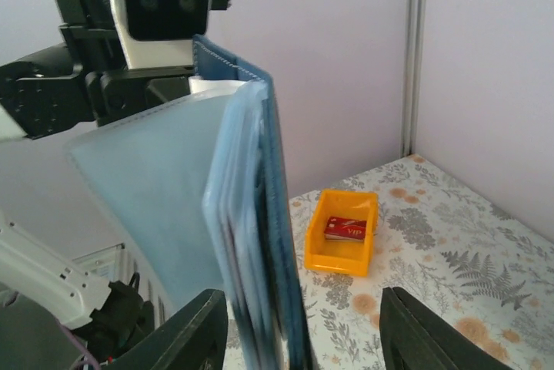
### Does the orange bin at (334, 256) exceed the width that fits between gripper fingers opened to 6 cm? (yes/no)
Yes

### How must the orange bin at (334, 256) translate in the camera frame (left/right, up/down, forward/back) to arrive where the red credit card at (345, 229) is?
2.8 cm to the right; 5.1 cm up; 3.4 cm forward

